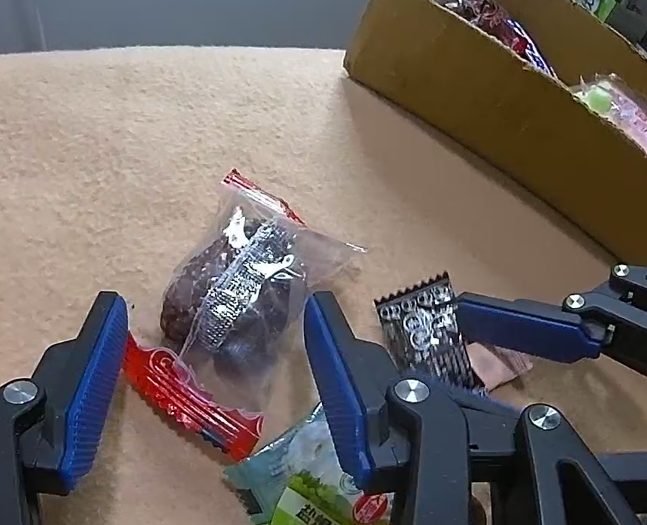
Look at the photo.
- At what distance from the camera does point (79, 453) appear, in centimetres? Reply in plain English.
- Measured from the camera, point (79, 453) is 6.9 centimetres away.
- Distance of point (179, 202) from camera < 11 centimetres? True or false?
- False
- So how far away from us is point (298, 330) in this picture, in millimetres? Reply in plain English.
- In this image, the depth of point (298, 330) is roughly 150 millimetres.
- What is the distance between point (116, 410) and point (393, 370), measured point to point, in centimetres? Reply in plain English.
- Between point (116, 410) and point (393, 370), the distance is 7.8 centimetres.
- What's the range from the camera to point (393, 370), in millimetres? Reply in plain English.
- In this image, the depth of point (393, 370) is roughly 98 millimetres.
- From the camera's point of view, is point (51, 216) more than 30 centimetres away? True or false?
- False
